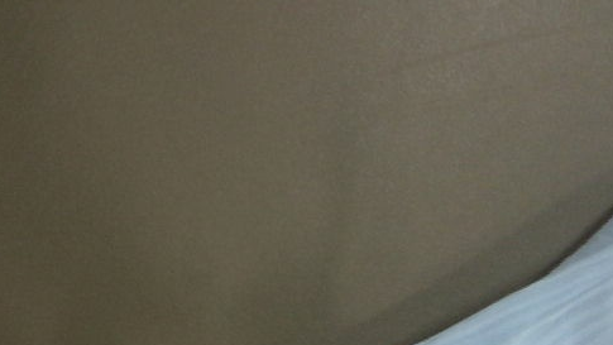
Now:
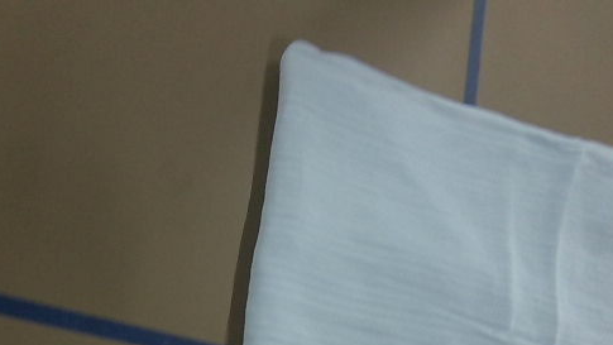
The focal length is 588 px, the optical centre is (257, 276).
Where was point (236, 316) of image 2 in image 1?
out of view
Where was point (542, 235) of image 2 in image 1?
out of view
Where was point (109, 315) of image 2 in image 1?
out of view
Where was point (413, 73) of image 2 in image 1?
out of view
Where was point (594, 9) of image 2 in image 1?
out of view
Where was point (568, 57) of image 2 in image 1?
out of view
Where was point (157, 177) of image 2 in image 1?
out of view
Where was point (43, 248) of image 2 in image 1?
out of view
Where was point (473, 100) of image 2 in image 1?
out of view
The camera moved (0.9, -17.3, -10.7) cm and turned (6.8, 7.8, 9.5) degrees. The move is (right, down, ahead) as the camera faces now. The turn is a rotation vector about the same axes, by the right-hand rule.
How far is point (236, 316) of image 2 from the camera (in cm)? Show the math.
Same point in image 1: out of view, so can't triangulate
Estimated depth ≈ 30.9 cm
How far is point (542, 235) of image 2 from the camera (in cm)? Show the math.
Same point in image 1: out of view, so can't triangulate
Estimated depth ≈ 39.4 cm
